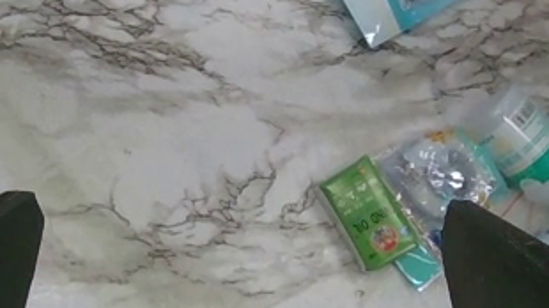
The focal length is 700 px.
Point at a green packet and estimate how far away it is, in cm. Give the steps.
Location: (362, 206)
Edges: (343, 171), (395, 259)
Span in the image = √((395 - 343)² + (259 - 171)²) = 102 px
Physical span ≈ 5.8 cm
Distance = focal length · physical span / span in the image = 700 · 5.8 / 102 = 39.8 cm
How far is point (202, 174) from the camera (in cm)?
39.9
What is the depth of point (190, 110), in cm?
40.9
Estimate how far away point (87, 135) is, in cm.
38.9
